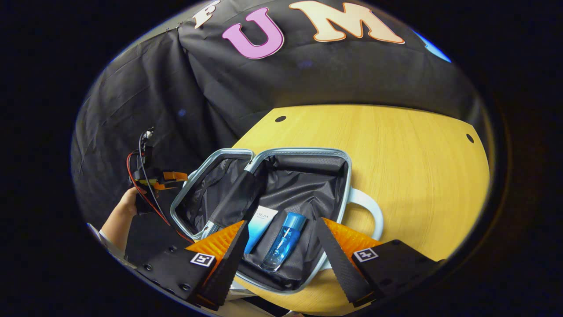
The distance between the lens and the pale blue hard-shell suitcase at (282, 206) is 309 mm.
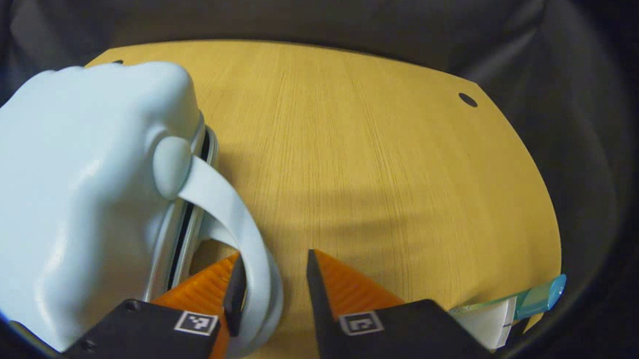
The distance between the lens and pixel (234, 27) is 396 mm.
